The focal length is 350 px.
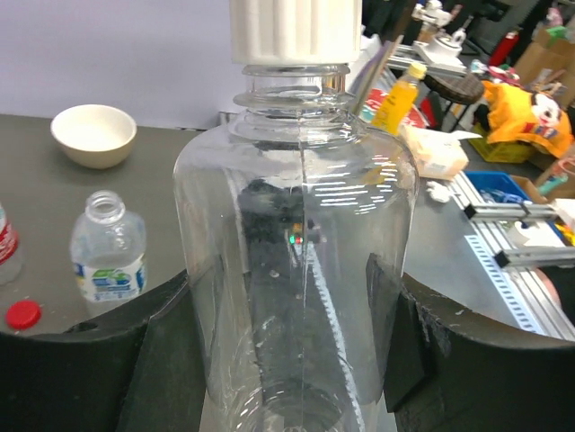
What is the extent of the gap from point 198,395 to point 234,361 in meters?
0.030

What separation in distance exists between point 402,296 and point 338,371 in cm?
2.7

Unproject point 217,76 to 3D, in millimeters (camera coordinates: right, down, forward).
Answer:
(-148, -277, 695)

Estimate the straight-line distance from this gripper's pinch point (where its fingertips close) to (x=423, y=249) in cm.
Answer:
56.8

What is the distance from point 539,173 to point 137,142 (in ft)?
9.730

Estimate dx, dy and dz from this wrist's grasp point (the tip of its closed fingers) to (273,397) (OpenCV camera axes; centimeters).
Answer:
(-0.6, 3.1, -5.3)

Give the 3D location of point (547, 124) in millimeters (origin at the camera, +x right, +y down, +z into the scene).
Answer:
(1754, -631, 2382)

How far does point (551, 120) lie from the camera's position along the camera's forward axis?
240.6 cm

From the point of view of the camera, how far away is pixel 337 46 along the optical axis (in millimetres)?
78

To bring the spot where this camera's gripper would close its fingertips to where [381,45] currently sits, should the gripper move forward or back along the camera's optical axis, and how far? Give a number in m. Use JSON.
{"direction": "forward", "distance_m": 0.261}

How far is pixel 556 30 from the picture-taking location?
289.3 centimetres

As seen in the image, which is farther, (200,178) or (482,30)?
(482,30)

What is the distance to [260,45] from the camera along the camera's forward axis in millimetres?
76

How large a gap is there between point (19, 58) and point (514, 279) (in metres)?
0.973

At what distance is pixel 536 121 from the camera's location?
235.9cm

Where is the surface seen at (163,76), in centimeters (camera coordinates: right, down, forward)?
(-24.5, -26.6, 66.5)

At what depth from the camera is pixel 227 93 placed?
726 mm

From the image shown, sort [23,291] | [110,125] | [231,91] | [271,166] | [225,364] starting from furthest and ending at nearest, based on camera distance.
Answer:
1. [231,91]
2. [110,125]
3. [23,291]
4. [225,364]
5. [271,166]

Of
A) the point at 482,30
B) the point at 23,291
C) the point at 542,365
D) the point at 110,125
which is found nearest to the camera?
the point at 542,365

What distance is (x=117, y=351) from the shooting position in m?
0.064

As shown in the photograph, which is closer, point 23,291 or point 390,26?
point 390,26

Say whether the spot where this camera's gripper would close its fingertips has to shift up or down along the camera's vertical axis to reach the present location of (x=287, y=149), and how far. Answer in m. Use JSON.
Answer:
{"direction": "up", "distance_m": 0.034}

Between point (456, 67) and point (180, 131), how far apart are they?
3.500 feet

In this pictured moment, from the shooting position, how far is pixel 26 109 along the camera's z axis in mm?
640

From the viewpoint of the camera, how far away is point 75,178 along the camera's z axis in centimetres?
55.1

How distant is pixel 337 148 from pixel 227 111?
0.727 m

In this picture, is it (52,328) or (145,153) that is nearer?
(52,328)
